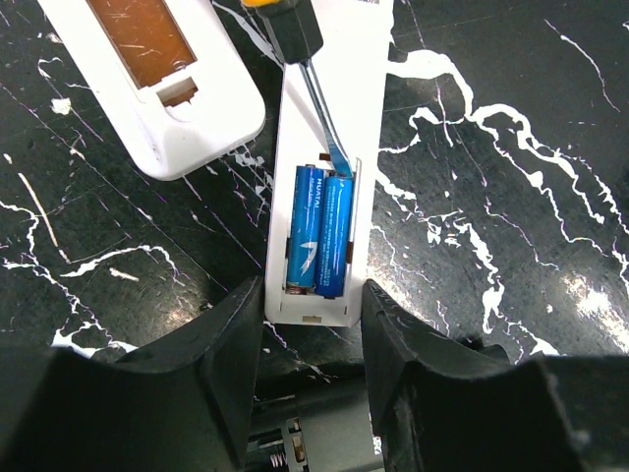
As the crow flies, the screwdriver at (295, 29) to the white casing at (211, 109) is 0.04 metres.
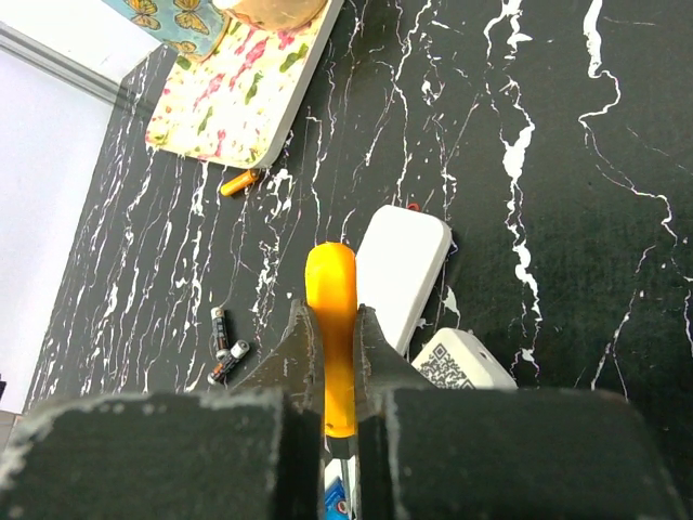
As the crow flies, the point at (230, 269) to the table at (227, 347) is 0.07 metres.
